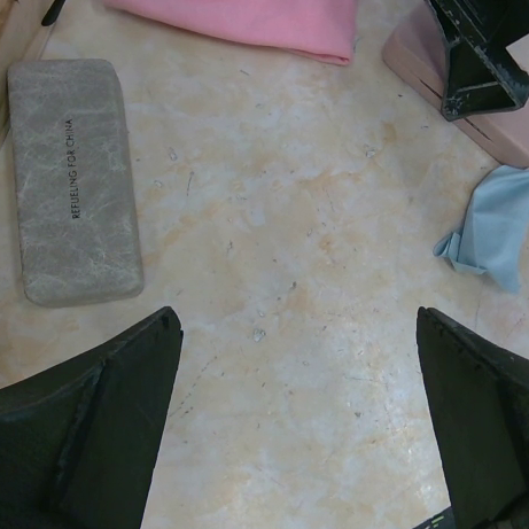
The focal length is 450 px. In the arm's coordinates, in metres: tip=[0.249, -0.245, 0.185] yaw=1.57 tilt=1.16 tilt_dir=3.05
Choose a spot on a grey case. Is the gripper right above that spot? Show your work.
Grey case: pixel (77, 215)
Going straight down, the gripper lands at: (254, 356)
Offset right in the image ≈ -0.114 m
Offset up in the image ≈ 0.080 m
Image right, in the arm's axes = (cos(yaw), sin(yaw)) = (cos(1.57), sin(1.57)) = (0.001, 1.000)
Image up, in the arm's axes = (-sin(yaw), cos(yaw)) = (-1.000, 0.001)
Move = offset right × image right + offset up × image up = -0.114 × (0.001, 1.000) + 0.080 × (-1.000, 0.001) = (-0.080, -0.114) m
New position = tip + move = (0.249, -0.245) + (-0.080, -0.114) = (0.169, -0.359) m
Length of the move = √((-0.080)² + (-0.114)²) = 0.139 m
Lined up (within 0.02 m)? 0.139 ≥ 0.02, so no
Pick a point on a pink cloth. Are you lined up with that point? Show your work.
Pink cloth: pixel (309, 21)
Going straight down, the gripper lands at: (254, 356)
Offset right in the image ≈ 0.035 m
Offset up in the image ≈ 0.259 m
Image right, in the arm's axes = (cos(yaw), sin(yaw)) = (cos(1.57), sin(1.57)) = (0.001, 1.000)
Image up, in the arm's axes = (-sin(yaw), cos(yaw)) = (-1.000, 0.001)
Move = offset right × image right + offset up × image up = 0.035 × (0.001, 1.000) + 0.259 × (-1.000, 0.001) = (-0.259, 0.035) m
New position = tip + move = (0.249, -0.245) + (-0.259, 0.035) = (-0.010, -0.210) m
Length of the move = √((-0.259)² + 0.035²) = 0.261 m
Lined up (within 0.02 m)? 0.261 ≥ 0.02, so no
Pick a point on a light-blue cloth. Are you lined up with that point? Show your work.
Light-blue cloth: pixel (511, 193)
Going straight down, the gripper lands at: (254, 356)
Offset right in the image ≈ 0.209 m
Offset up in the image ≈ 0.133 m
Image right, in the arm's axes = (cos(yaw), sin(yaw)) = (cos(1.57), sin(1.57)) = (0.001, 1.000)
Image up, in the arm's axes = (-sin(yaw), cos(yaw)) = (-1.000, 0.001)
Move = offset right × image right + offset up × image up = 0.209 × (0.001, 1.000) + 0.133 × (-1.000, 0.001) = (-0.133, 0.209) m
New position = tip + move = (0.249, -0.245) + (-0.133, 0.209) = (0.116, -0.036) m
Length of the move = √((-0.133)² + 0.209²) = 0.248 m
Lined up (within 0.02 m)? 0.248 ≥ 0.02, so no
